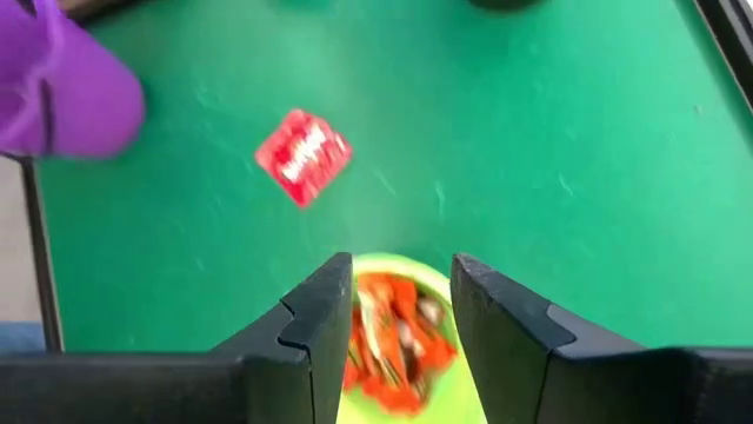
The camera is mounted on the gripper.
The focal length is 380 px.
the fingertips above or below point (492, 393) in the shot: above
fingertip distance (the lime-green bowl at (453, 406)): 22.2 centimetres
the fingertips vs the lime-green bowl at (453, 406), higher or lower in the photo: higher
